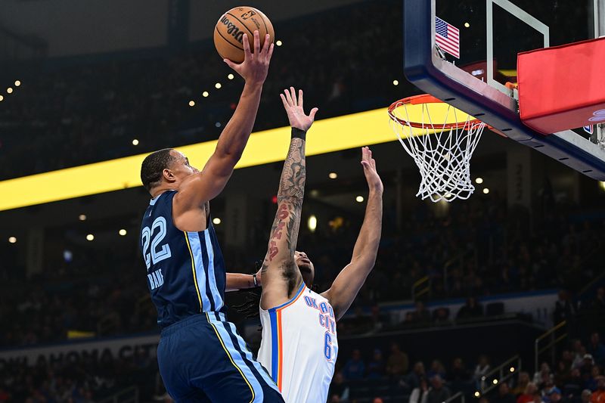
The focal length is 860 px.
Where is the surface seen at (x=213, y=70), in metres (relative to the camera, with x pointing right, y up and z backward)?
(-1.61, 2.37, -15.68)

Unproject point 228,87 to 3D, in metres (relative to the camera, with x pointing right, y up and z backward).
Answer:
(-1.37, 2.10, -15.90)

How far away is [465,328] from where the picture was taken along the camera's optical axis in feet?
48.3

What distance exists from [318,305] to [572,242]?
1277 centimetres

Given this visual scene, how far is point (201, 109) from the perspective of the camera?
53.5 ft

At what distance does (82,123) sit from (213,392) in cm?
1455

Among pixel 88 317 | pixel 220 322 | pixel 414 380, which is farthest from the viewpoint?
pixel 88 317

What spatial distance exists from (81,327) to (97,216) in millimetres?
3988

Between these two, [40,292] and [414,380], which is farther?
[40,292]

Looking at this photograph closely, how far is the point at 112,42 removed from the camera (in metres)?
16.4

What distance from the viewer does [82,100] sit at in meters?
17.1

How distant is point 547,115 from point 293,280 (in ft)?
5.83

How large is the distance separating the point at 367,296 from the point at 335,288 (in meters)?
12.9

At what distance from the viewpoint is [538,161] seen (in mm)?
19125

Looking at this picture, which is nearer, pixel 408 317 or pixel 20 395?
pixel 408 317

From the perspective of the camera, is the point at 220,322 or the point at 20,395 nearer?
the point at 220,322

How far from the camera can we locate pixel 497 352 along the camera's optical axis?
569 inches

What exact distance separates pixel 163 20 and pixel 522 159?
849cm

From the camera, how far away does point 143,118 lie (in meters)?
17.0

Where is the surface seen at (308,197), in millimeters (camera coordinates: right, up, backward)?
(153, 102, -23312)

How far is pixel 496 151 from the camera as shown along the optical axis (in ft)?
63.6

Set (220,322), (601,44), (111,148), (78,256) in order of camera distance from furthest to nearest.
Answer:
1. (78,256)
2. (111,148)
3. (601,44)
4. (220,322)

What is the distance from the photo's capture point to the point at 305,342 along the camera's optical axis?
13.4 ft
